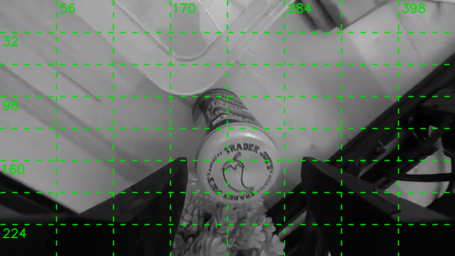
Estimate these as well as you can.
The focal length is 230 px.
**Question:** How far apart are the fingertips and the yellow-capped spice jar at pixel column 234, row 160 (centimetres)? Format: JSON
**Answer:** {"result_cm": 2.0}

